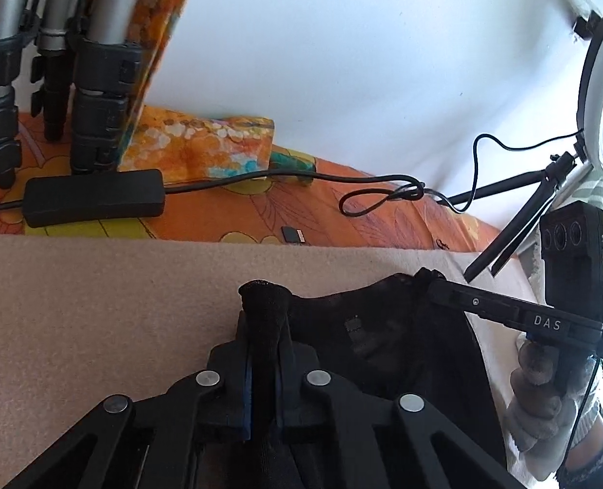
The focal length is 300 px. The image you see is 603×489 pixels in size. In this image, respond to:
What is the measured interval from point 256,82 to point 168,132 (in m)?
0.066

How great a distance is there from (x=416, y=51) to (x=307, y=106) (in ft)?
0.319

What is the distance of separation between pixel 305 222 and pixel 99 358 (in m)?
0.140

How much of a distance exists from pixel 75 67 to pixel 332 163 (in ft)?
0.719

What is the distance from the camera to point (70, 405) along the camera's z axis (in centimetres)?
6.8

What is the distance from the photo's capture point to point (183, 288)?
0.389 ft

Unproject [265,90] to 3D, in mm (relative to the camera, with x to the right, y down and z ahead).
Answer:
(-22, -102, 177)

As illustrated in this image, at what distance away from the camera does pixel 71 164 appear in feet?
0.342

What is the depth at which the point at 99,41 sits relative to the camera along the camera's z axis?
6.9cm

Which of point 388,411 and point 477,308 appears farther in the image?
point 477,308

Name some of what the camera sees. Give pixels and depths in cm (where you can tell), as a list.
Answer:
- orange floral cover (391,222): 26.0 cm
- beige blanket (50,309): 8.1 cm
- black garment (391,348): 16.3 cm
- folded tripod (41,81)

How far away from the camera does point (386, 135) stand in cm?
25.3

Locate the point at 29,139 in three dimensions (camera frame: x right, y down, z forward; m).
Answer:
(-0.151, -0.061, 0.109)

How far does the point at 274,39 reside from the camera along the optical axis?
0.147 metres

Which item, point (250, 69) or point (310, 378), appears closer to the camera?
point (310, 378)

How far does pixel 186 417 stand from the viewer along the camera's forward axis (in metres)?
0.060

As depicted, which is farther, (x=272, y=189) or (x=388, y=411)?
(x=272, y=189)

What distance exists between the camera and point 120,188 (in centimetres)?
11.6
